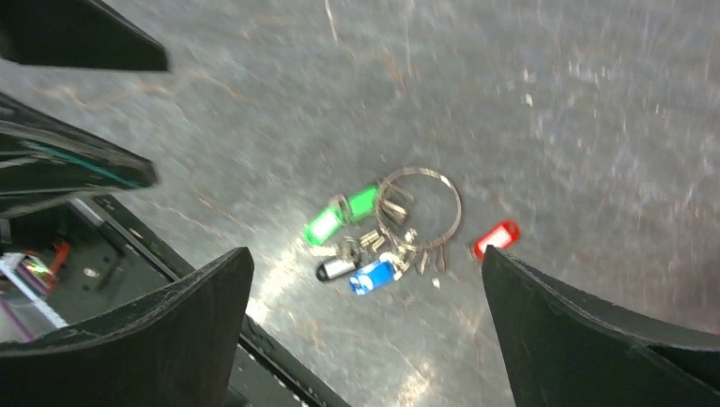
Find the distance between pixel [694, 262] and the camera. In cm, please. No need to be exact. 35 centimeters.
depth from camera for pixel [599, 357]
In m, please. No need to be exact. 0.07 meters.
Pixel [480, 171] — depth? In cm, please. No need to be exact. 40 centimeters.
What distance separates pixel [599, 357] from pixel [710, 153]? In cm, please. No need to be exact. 41 centimeters.
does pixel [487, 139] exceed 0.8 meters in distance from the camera No.
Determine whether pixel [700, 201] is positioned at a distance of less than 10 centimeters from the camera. No.
